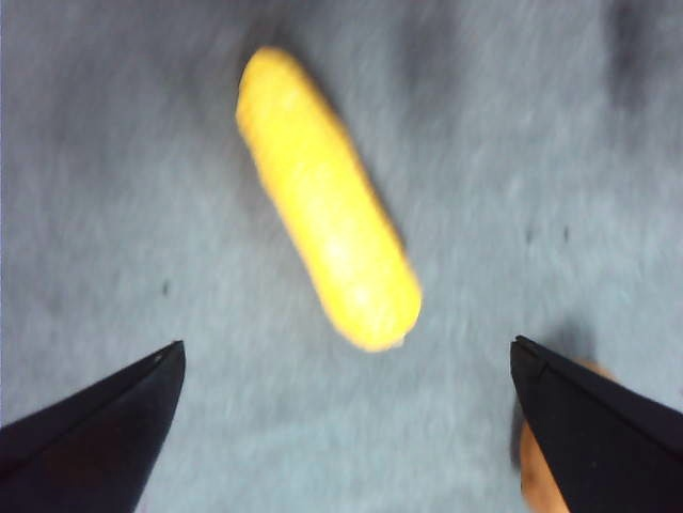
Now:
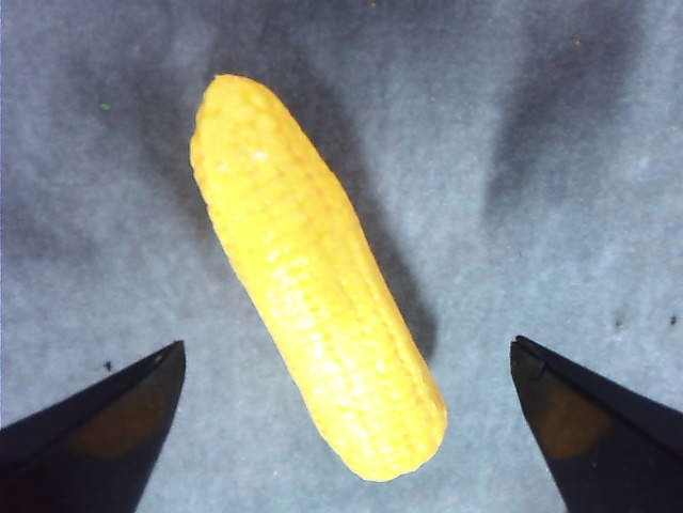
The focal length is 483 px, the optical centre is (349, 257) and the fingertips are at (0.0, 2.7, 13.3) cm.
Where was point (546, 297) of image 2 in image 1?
[478, 220]
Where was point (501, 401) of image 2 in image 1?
[455, 304]
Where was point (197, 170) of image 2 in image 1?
[245, 117]
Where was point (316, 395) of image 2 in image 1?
[330, 279]
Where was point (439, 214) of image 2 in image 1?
[398, 157]
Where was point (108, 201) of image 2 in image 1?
[169, 152]
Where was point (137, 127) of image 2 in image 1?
[190, 99]
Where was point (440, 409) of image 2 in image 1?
[415, 287]
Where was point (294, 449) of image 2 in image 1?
[307, 355]
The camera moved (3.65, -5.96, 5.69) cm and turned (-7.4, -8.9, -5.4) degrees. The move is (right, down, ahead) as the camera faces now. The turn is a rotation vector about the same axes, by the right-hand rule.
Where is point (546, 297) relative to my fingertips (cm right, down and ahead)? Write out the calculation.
Same point in image 1: (478, 220)
Lens distortion: small
Corrected for the turn = (478, 220) rotated by (7.4, 8.9, 5.4) degrees = (572, 169)
Shift in y = 169 − 297 = -128 px
Pixels from centre = 169 − 257 = -88 px
Depth = (focal length × move down − pixels from centre × move ahead) ÷ shift = (483 × (-5.96) − (-88) × 5.69) ÷ (-128) = (-2878.68 − (-500.72)) ÷ (-128) = -2377.96 ÷ (-128) = 18.6 cm
Right of the camera = (x − centre x) × depth ÷ focal length = (546 − 349) × 18.6 ÷ 483 = 7.6 cm
Down from the camera = (y − centre y) × depth ÷ focal length = (297 − 257) × 18.6 ÷ 483 = 1.5 cm
From the fingertips = (right, down, depth) − fingertips = (7.6, 1.5, 18.6) − (0.0, 2.7, 13.3) = (7.6, -1.2, 5.3) cm
Between the fingers? no
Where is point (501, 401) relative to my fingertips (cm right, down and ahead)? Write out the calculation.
Same point in image 1: (455, 304)
Lens distortion: small
Corrected for the turn = (455, 304) rotated by (7.4, 8.9, 5.4) degrees = (534, 256)
Shift in y = 256 − 401 = -145 px
Pixels from centre = 256 − 257 = -1 px
Depth = (focal length × move down − pixels from centre × move ahead) ÷ shift = (483 × (-5.96) − (-1) × 5.69) ÷ (-145) = (-2878.68 − (-5.69)) ÷ (-145) = -2872.99 ÷ (-145) = 19.8 cm
Right of the camera = (x − centre x) × depth ÷ focal length = (501 − 349) × 19.8 ÷ 483 = 6.2 cm
Down from the camera = (y − centre y) × depth ÷ focal length = (401 − 257) × 19.8 ÷ 483 = 5.9 cm
From the fingertips = (right, down, depth) − fingertips = (6.2, 5.9, 19.8) − (0.0, 2.7, 13.3) = (6.2, 3.2, 6.5) cm
Between the fingers? no
